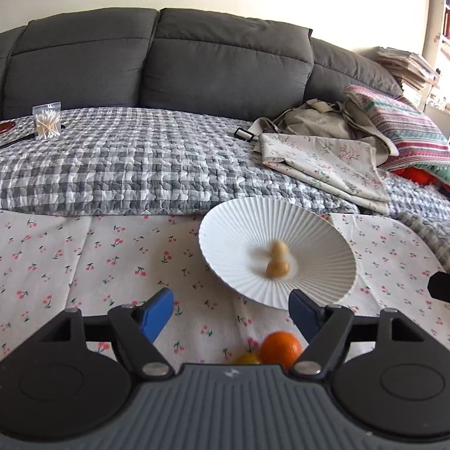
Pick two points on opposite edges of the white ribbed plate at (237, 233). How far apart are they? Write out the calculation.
Real span ≈ 21.0 cm
Edges: (200, 225), (354, 282)
Span in the image = √((354 - 200)² + (282 - 225)²) = 164 px
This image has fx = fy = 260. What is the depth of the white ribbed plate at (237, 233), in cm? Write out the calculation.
Distance = focal length · real span / span in the image = 260 · 21.0 / 164 = 33.3 cm
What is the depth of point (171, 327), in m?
0.252
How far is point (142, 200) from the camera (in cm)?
37.8
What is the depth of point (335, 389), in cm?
5.1
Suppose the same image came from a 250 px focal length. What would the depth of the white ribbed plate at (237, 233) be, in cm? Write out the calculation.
Distance = focal length · real span / span in the image = 250 · 21.0 / 164 = 32.0 cm
